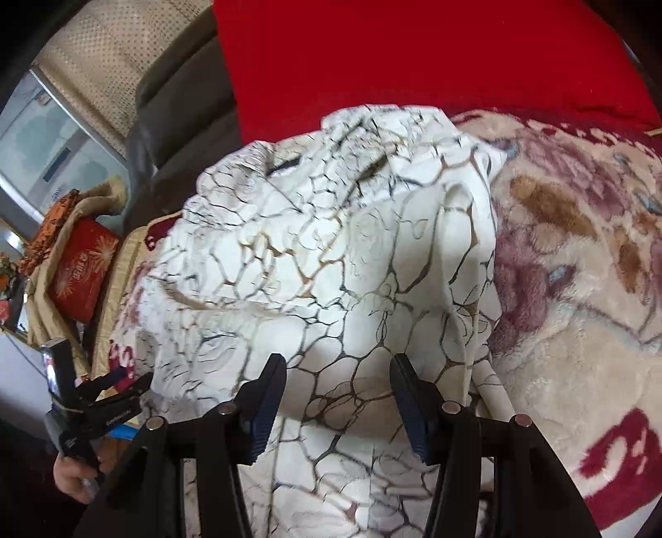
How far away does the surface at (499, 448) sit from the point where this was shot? approx. 0.058 m
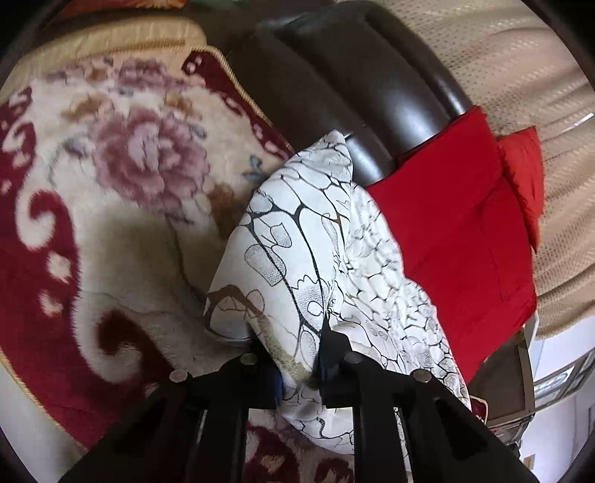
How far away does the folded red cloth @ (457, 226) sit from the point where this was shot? approx. 0.461 m
